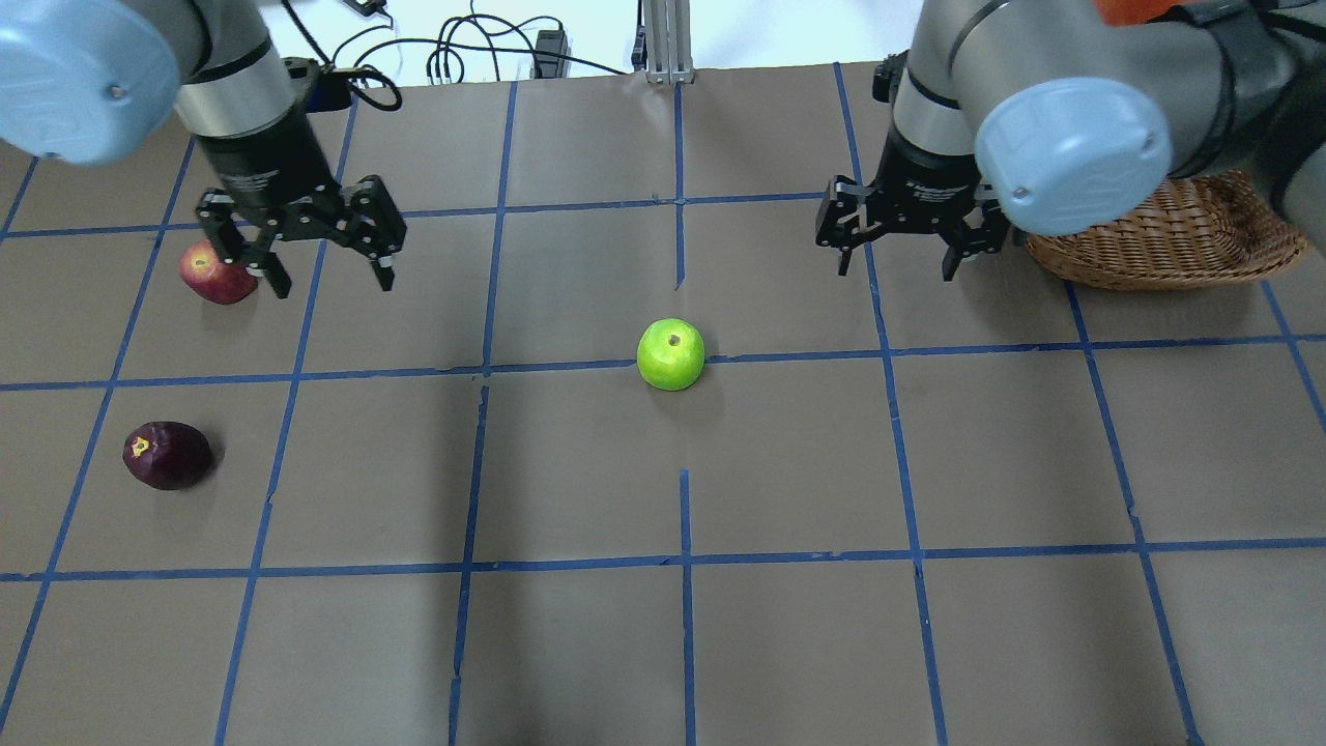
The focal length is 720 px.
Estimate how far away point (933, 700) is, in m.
0.716
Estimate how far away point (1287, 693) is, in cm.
70.6
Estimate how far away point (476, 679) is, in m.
0.746
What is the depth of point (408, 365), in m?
0.903
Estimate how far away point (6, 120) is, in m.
0.339
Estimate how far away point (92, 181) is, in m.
1.056
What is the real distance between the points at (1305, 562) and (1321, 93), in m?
0.640
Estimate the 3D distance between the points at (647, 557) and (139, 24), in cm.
62.2
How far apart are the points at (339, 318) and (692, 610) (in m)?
0.581
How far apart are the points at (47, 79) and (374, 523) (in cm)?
58.5
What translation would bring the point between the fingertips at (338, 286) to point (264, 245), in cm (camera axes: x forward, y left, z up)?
-6.0, 3.1, 2.6
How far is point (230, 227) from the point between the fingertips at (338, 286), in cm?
9.2
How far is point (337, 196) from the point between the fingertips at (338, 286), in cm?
10.7
